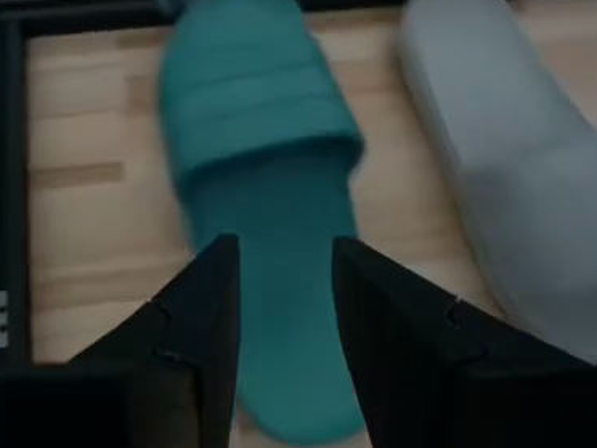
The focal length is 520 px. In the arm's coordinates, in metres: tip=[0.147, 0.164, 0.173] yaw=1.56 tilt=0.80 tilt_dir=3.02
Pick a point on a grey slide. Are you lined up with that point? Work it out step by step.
Grey slide: pixel (576, 230)
Going straight down, the gripper lands at: (220, 359)
Offset right in the picture ≈ 0.173 m
Offset up in the picture ≈ 0.057 m
Picture right, in the arm's axes = (cos(yaw), sin(yaw)) = (cos(1.56), sin(1.56)) = (0.011, 1.000)
Picture up, in the arm's axes = (-sin(yaw), cos(yaw)) = (-1.000, 0.011)
Move = offset right * picture right + offset up * picture up = 0.173 * (0.011, 1.000) + 0.057 * (-1.000, 0.011) = (-0.055, 0.174) m
New position = tip + move = (0.147, 0.164) + (-0.055, 0.174) = (0.092, 0.338) m
Distance to move = sqrt((-0.055)^2 + 0.174^2) = 0.182 m
Lined up (within 0.02 m)? 0.182 >= 0.02, so no
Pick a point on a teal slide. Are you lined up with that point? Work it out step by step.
Teal slide: pixel (259, 127)
Going straight down, the gripper lands at: (220, 359)
Offset right in the picture ≈ 0.012 m
Offset up in the picture ≈ 0.101 m
Picture right, in the arm's axes = (cos(yaw), sin(yaw)) = (cos(1.56), sin(1.56)) = (0.011, 1.000)
Picture up, in the arm's axes = (-sin(yaw), cos(yaw)) = (-1.000, 0.011)
Move = offset right * picture right + offset up * picture up = 0.012 * (0.011, 1.000) + 0.101 * (-1.000, 0.011) = (-0.101, 0.013) m
New position = tip + move = (0.147, 0.164) + (-0.101, 0.013) = (0.046, 0.177) m
Distance to move = sqrt((-0.101)^2 + 0.013^2) = 0.102 m
Lined up (within 0.02 m)? 0.102 >= 0.02, so no
